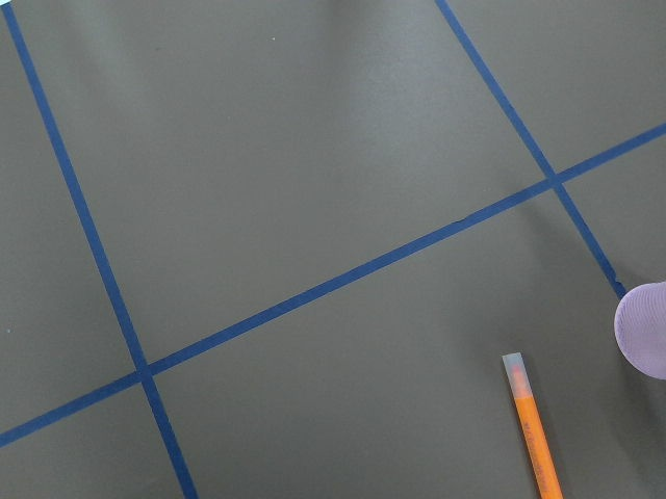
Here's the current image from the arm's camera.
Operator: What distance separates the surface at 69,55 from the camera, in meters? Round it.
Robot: 0.47 m.
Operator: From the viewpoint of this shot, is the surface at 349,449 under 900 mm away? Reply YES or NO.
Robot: YES.
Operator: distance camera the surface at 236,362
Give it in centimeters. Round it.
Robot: 41 cm.
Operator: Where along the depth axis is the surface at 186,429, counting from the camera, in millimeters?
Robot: 399 mm.
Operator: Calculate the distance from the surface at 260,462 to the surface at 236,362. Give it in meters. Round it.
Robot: 0.08 m.
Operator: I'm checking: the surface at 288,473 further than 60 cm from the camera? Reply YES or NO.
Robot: NO.
